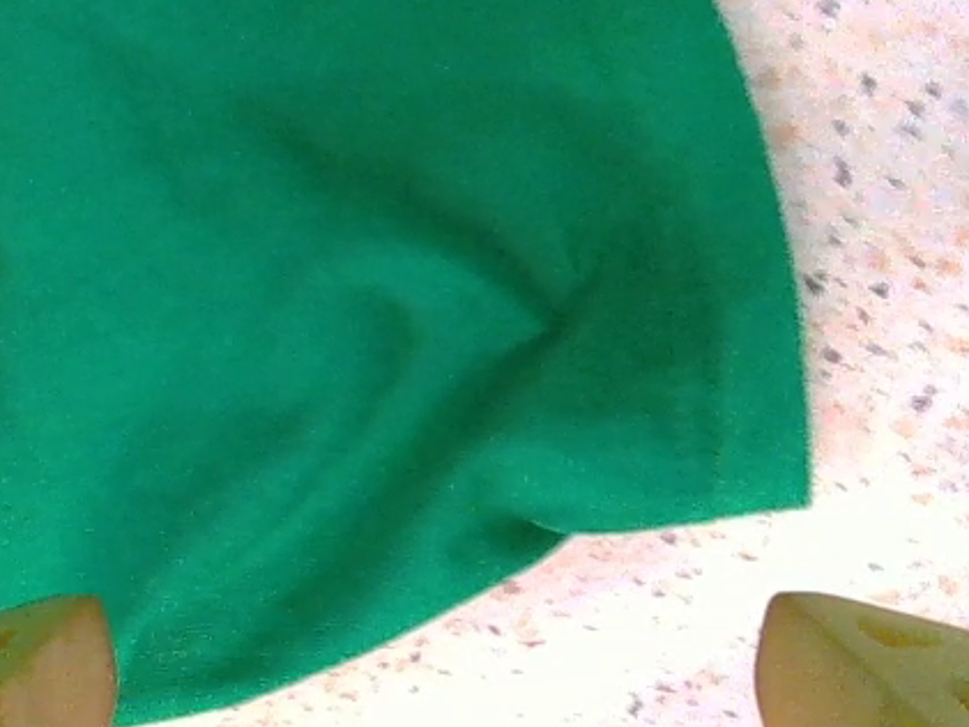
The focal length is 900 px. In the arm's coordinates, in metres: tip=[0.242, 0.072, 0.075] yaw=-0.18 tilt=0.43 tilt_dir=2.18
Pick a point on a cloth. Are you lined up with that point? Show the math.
Cloth: at (229, 212)
Spot straight below the gripper: (545, 456)
Gap right in the image ≈ -0.058 m
Gap up in the image ≈ 0.040 m
Image right, in the arm's axes = (cos(yaw), sin(yaw)) = (cos(-0.18), sin(-0.18)) = (0.984, -0.179)
Image up, in the arm's axes = (-sin(yaw), cos(yaw)) = (0.179, 0.984)
Move = gap right × image right + gap up × image up = -0.058 × (0.984, -0.179) + 0.040 × (0.179, 0.984) = (-0.050, 0.050) m
New position = tip + move = (0.242, 0.072) + (-0.050, 0.050) = (0.192, 0.122) m
Length of the move = √((-0.050)² + 0.050²) = 0.071 m
Lined up (within 0.02 m)? 0.071 ≥ 0.02, so no
